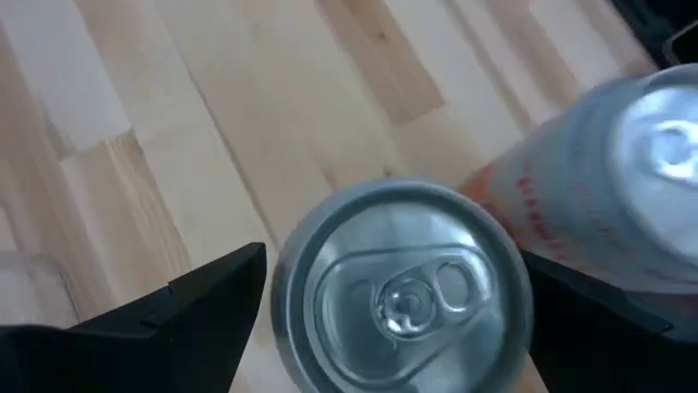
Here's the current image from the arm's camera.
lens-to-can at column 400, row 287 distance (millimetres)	84
